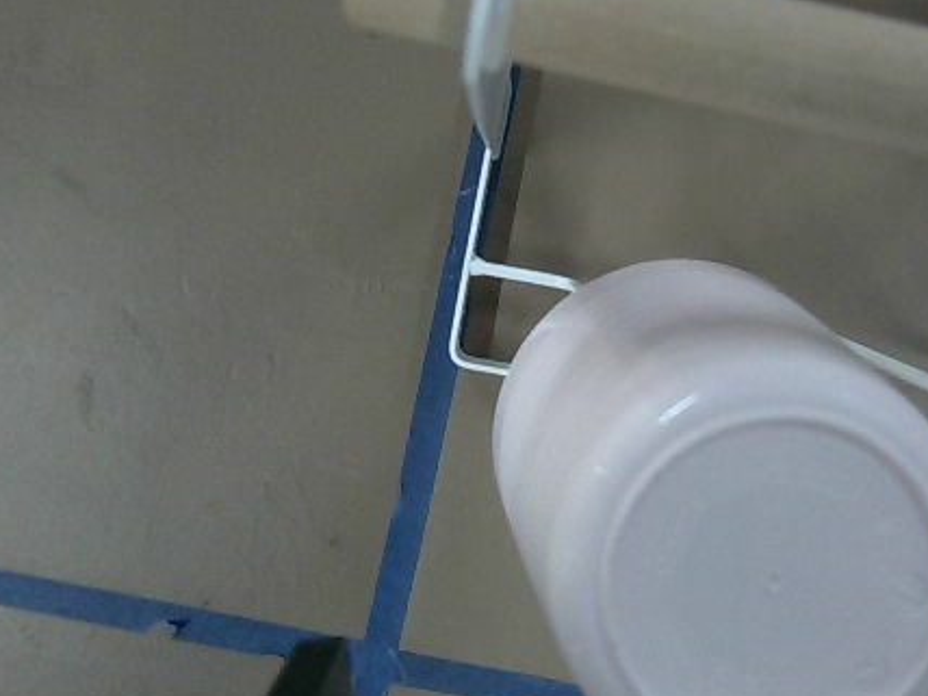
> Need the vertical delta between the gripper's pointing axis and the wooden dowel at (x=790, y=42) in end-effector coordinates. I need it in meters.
0.089 m up
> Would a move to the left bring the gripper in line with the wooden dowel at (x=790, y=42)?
no
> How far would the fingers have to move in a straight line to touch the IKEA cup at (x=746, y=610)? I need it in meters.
roughly 0.039 m
